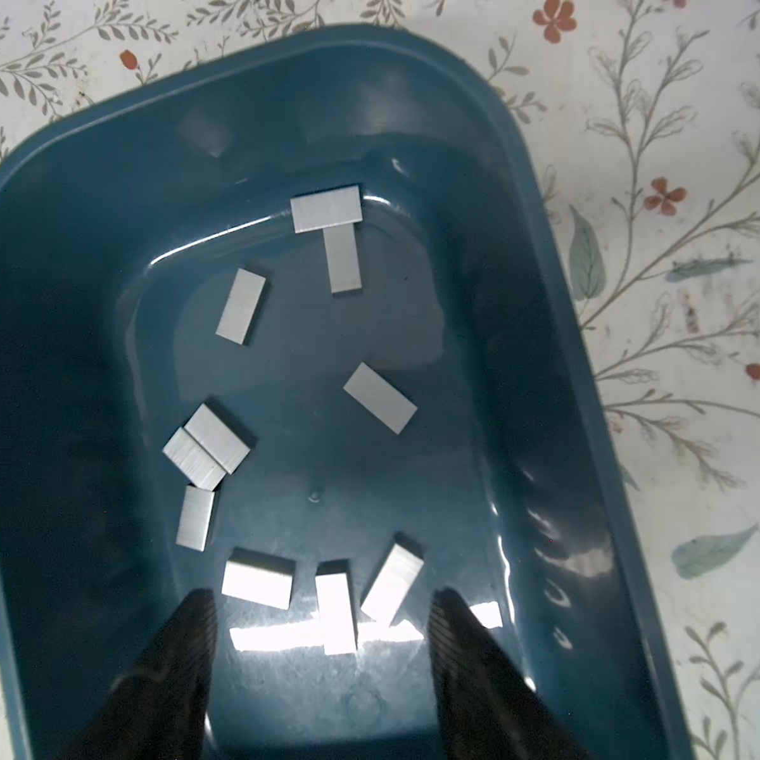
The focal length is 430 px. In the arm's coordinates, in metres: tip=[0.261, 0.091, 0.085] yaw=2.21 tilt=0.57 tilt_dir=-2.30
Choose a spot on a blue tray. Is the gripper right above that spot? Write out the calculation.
Blue tray: pixel (115, 223)
Spot straight below the gripper: (342, 524)
Gap right in the image ≈ -0.078 m
Gap up in the image ≈ 0.104 m
Image right, in the arm's axes = (cos(yaw), sin(yaw)) = (cos(2.21), sin(2.21)) = (-0.597, 0.803)
Image up, in the arm's axes = (-sin(yaw), cos(yaw)) = (-0.803, -0.597)
Move = gap right * image right + gap up * image up = -0.078 * (-0.597, 0.803) + 0.104 * (-0.803, -0.597) = (-0.037, -0.125) m
New position = tip + move = (0.261, 0.091) + (-0.037, -0.125) = (0.224, -0.034) m
Distance to move = sqrt((-0.037)^2 + (-0.125)^2) = 0.130 m
Lined up (within 0.02 m)? 0.130 >= 0.02, so no
